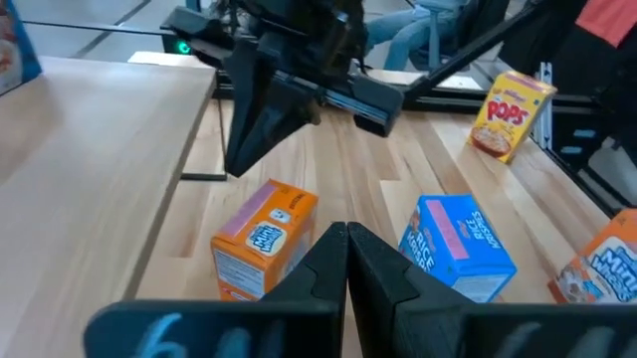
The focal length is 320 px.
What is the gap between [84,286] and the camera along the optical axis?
142mm

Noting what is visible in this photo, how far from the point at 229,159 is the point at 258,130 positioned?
0.096 feet

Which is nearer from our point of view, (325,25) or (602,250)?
(325,25)

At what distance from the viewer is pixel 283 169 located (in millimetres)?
447

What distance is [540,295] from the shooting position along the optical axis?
0.34 meters

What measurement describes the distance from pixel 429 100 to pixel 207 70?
0.44m

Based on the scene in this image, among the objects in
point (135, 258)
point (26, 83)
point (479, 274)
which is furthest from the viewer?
point (26, 83)

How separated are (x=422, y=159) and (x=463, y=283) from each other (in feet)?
1.02

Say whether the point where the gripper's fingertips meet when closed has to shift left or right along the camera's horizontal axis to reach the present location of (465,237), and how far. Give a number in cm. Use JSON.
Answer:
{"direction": "right", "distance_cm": 9.1}

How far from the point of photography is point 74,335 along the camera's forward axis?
0.13 metres

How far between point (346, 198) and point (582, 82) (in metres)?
2.81

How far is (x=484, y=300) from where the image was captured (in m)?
0.23

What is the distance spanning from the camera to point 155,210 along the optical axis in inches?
7.08

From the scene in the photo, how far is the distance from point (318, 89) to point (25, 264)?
0.19 m

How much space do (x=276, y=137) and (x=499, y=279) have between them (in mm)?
184

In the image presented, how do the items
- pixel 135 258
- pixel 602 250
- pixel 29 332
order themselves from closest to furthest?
pixel 29 332, pixel 135 258, pixel 602 250

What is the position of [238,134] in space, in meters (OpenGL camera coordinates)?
(-0.059, 0.034, -0.229)

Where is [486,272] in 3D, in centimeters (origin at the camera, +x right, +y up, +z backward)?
(10.7, -5.9, -20.8)

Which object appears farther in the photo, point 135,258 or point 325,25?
point 325,25

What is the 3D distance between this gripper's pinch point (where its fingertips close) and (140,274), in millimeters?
113

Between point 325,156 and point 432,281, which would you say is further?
point 325,156

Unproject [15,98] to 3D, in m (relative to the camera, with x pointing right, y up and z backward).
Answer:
(-0.232, 0.063, -0.243)

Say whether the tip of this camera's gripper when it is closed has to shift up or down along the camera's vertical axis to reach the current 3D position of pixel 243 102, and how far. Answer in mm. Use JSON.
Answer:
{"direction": "up", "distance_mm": 75}

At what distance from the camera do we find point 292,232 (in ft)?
0.69

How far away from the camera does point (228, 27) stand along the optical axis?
0.24 m

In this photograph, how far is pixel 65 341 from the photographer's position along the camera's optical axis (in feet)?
0.41

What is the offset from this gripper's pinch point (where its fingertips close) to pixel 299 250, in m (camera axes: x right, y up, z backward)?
(-0.026, -0.030, -0.126)
